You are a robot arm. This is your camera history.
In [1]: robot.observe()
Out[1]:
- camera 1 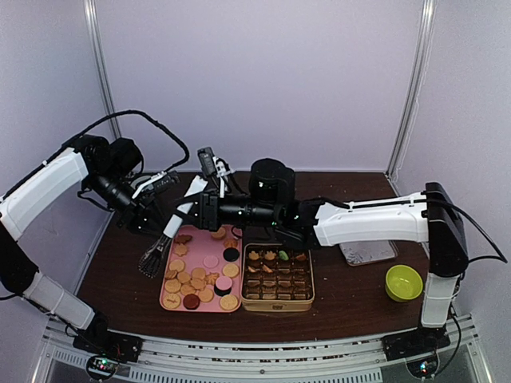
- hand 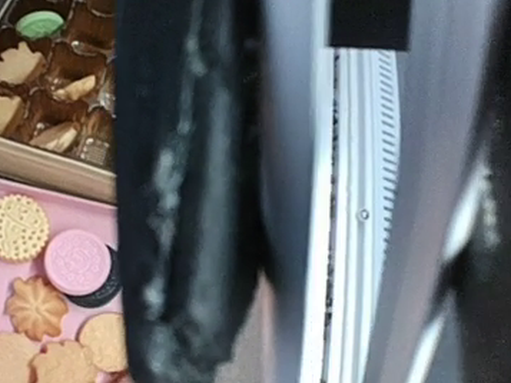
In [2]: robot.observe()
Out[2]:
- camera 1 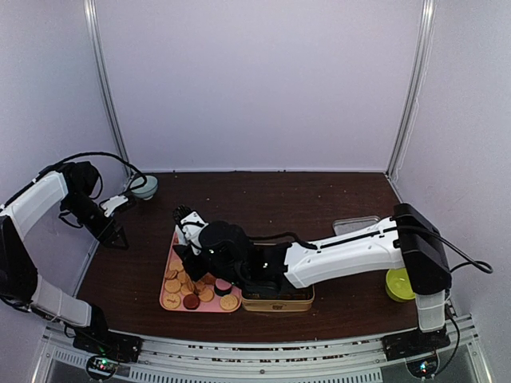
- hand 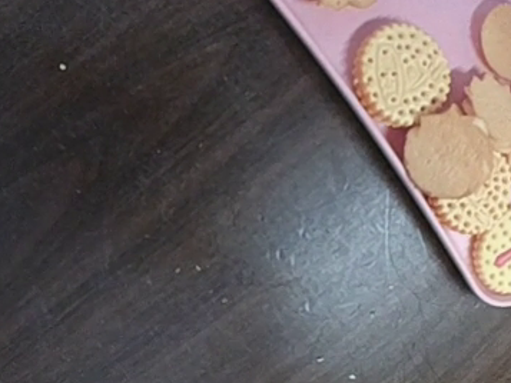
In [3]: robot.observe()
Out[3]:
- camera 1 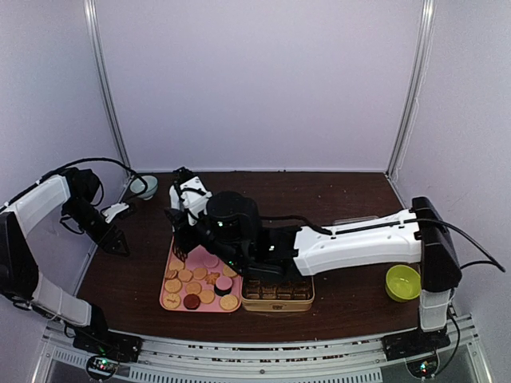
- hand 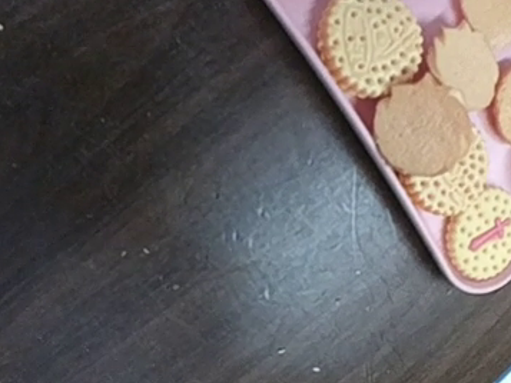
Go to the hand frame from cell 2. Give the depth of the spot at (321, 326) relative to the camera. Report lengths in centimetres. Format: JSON {"value_cm": 23.1}
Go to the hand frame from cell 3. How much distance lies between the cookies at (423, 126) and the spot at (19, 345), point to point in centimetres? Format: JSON {"value_cm": 19.5}
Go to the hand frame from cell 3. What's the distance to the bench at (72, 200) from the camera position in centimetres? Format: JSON {"value_cm": 18.3}
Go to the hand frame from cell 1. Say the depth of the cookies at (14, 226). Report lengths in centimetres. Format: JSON {"value_cm": 29.9}
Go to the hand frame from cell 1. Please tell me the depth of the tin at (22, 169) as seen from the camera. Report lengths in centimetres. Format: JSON {"value_cm": 30.7}
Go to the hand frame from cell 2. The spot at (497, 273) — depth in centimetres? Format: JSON {"value_cm": 23.3}
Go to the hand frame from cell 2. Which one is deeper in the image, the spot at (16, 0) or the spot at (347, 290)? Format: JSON {"value": "spot at (347, 290)"}
